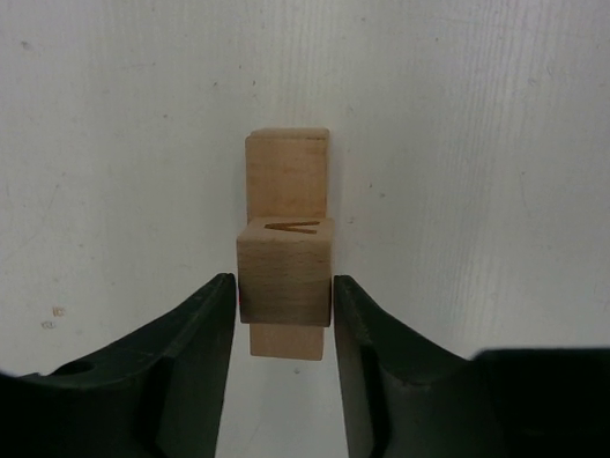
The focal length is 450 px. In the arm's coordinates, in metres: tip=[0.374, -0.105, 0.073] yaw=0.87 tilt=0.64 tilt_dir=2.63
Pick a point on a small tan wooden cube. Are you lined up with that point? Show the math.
Small tan wooden cube: at (283, 253)
Going straight down, the gripper lands at: (280, 309)
Gap right in the picture ≈ 0.001 m
Gap up in the picture ≈ 0.019 m
Picture right, in the arm's axes = (cos(yaw), sin(yaw)) = (cos(0.87), sin(0.87)) = (0.645, 0.764)
Picture up, in the arm's axes = (-sin(yaw), cos(yaw)) = (-0.764, 0.645)
Move = gap right × picture right + gap up × picture up = 0.001 × (0.645, 0.764) + 0.019 × (-0.764, 0.645) = (-0.014, 0.013) m
Goal = tip + move = (0.374, -0.105) + (-0.014, 0.013) = (0.360, -0.092) m
Length of the move = √((-0.014)² + 0.013²) = 0.019 m
Lined up (within 0.02 m)? 0.019 < 0.02, so yes
